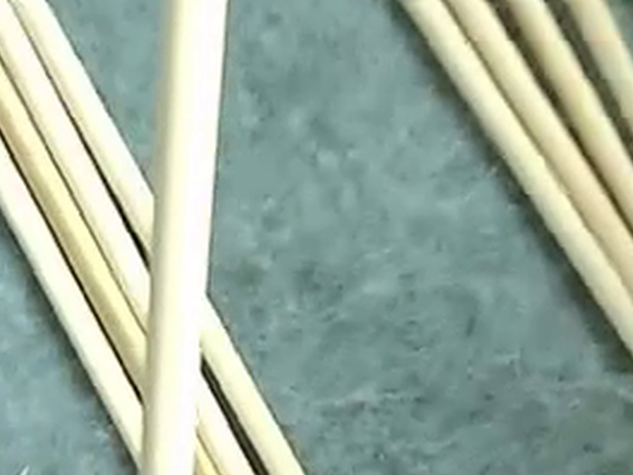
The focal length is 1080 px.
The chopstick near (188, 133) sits 11.4 cm from the camera.
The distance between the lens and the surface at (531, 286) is 21.0 cm.
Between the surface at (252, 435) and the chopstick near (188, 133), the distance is 9.4 cm.
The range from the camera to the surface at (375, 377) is 20.2 cm.
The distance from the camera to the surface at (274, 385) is 19.9 cm.
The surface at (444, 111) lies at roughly 20.9 cm from the camera.
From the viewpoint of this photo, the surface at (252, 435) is 19.5 cm away.
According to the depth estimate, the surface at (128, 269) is 19.2 cm from the camera.
